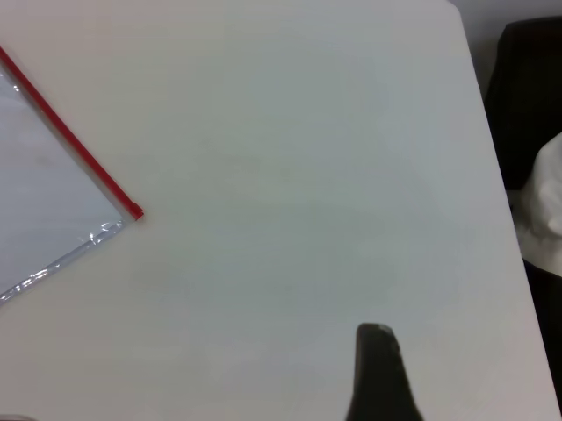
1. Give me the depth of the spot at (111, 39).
66 cm
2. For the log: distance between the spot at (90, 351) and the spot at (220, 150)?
25 cm
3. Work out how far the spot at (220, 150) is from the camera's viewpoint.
58 cm
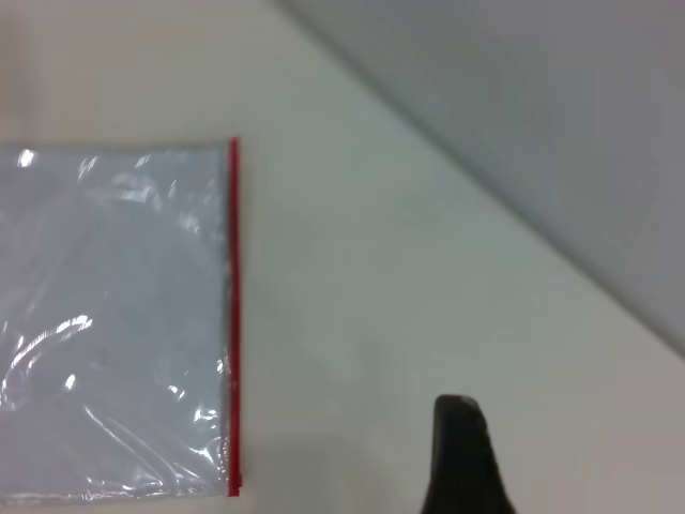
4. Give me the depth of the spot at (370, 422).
62 cm
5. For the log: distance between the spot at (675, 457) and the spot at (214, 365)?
47 cm
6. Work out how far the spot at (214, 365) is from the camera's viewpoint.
61 cm
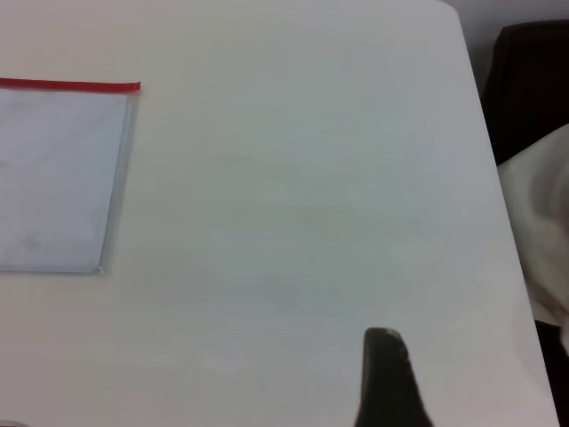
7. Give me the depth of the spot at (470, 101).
66 cm
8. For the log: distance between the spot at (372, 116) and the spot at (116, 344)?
37 cm
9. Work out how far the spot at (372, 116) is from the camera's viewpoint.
63 cm
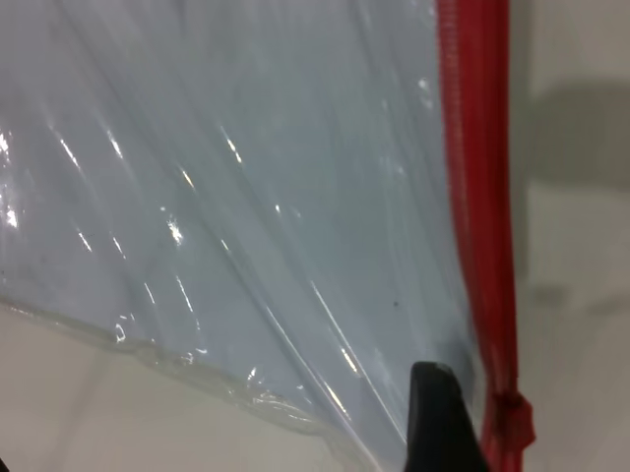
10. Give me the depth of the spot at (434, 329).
19 cm
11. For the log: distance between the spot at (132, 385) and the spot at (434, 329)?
12 cm
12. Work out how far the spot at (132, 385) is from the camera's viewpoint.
23 cm
